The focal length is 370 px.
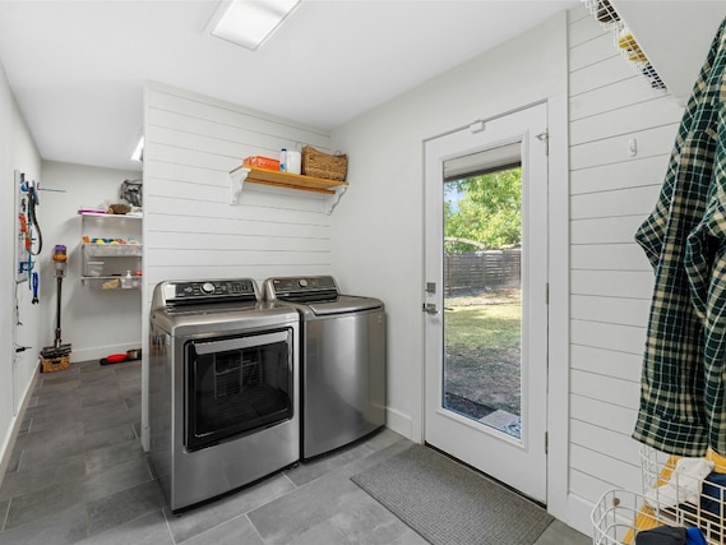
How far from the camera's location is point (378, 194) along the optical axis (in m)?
2.90

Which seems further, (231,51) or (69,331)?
(69,331)

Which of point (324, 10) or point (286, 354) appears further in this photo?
point (286, 354)

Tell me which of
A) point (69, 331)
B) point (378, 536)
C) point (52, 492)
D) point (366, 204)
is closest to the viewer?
point (378, 536)

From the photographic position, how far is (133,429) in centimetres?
286

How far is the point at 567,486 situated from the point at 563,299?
0.91 metres

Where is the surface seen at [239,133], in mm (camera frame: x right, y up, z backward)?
(-957, 1079, -2893)

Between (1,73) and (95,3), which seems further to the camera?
(1,73)

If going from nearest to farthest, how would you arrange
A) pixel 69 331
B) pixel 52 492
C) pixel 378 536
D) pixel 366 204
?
pixel 378 536 < pixel 52 492 < pixel 366 204 < pixel 69 331

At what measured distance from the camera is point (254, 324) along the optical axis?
210 centimetres

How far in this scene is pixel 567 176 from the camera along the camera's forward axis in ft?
5.89

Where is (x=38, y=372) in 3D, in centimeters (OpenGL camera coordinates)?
(-362, -111, -423)

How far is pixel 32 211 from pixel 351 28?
3.11m

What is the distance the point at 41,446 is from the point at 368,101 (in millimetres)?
3355

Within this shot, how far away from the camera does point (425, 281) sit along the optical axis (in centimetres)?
252

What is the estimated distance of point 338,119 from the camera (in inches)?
125

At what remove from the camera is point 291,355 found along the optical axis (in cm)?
228

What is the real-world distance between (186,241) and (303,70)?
55.2 inches

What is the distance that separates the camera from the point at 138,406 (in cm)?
332

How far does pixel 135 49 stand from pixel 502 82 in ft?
6.90

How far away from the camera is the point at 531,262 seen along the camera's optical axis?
6.39 feet

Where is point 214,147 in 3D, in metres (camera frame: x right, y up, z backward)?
(-1.09, 0.93, -2.76)

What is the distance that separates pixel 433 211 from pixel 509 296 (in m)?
0.77
